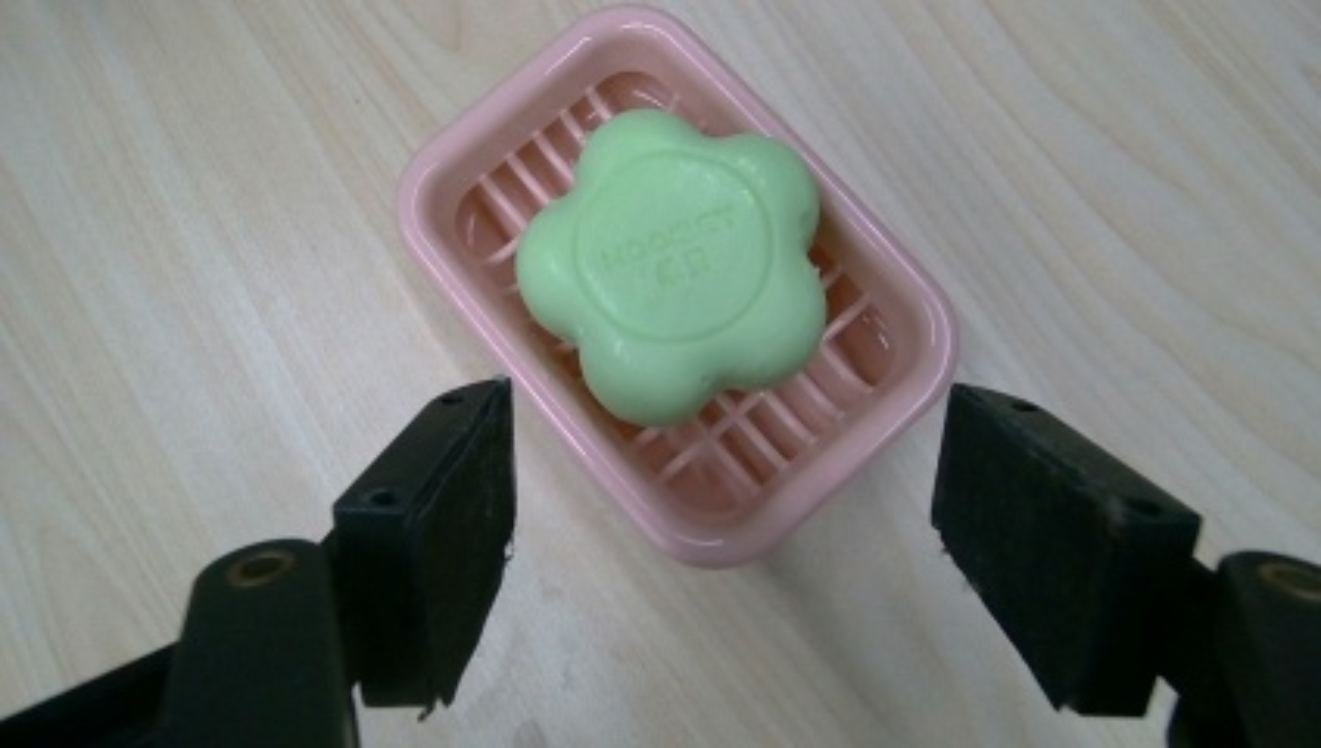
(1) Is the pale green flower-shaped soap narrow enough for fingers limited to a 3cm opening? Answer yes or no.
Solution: No.
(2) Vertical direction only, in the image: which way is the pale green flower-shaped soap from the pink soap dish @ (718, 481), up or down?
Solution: Up.
